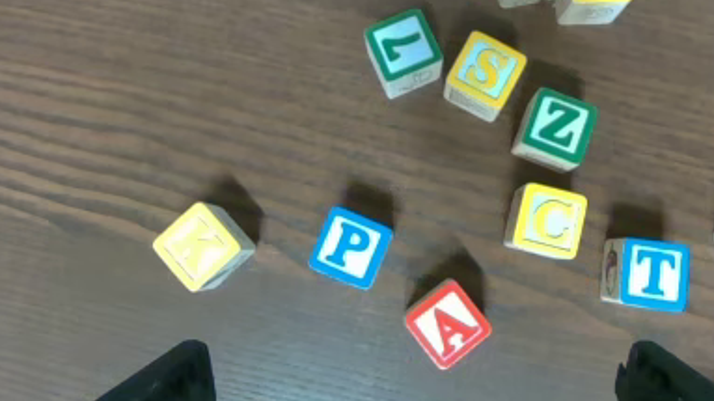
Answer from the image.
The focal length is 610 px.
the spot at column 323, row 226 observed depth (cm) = 28.2
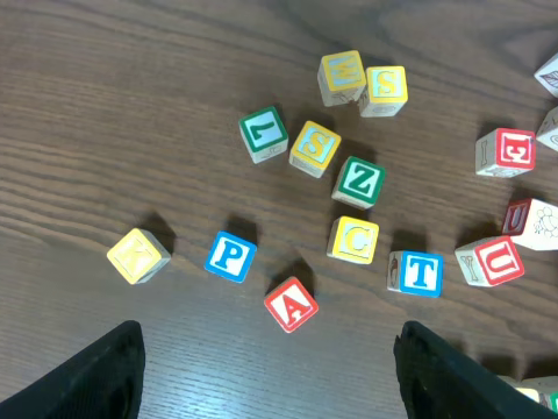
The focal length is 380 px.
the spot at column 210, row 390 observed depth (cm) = 28.9
